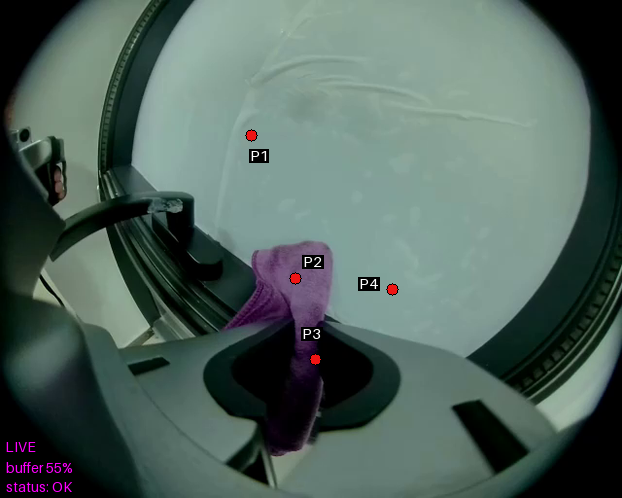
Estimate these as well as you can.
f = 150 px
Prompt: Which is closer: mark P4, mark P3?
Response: Mark P3

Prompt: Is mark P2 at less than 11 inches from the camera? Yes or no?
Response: Yes

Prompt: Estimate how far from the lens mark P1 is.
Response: Around 4.1 inches

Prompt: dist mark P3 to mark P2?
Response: Around 2.6 inches

